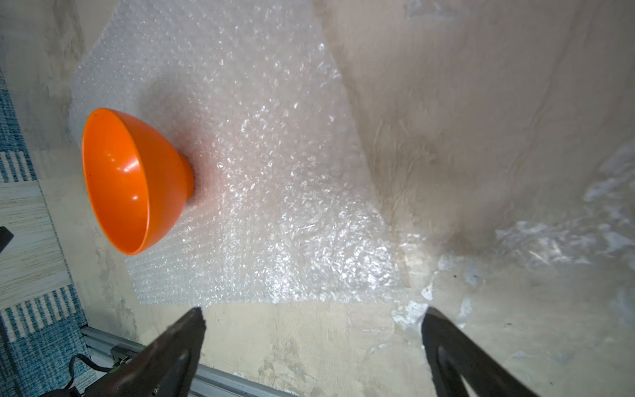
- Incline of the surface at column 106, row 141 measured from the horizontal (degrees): 64
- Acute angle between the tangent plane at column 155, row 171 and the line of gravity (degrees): 17
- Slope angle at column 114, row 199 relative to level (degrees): 66
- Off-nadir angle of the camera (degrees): 30
